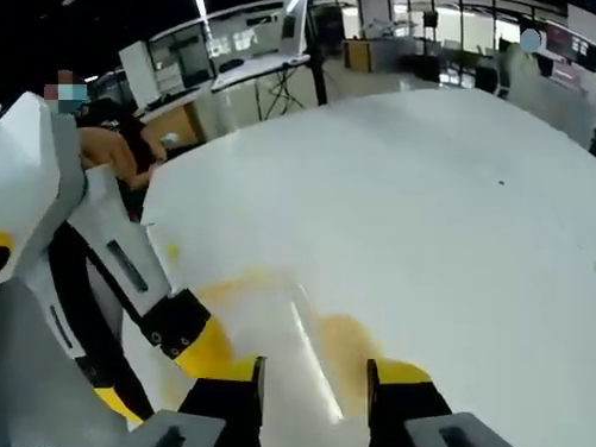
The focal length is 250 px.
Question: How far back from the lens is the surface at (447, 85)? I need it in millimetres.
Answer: 3372 millimetres

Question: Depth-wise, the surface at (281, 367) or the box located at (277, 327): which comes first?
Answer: the surface at (281, 367)

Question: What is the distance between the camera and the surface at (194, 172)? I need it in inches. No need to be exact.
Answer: 20 inches

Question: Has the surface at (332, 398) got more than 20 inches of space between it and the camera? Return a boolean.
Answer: false

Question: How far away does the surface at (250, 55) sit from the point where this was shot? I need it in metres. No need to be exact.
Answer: 4.15 metres

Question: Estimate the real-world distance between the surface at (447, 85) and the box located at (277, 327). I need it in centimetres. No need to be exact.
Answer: 484 centimetres

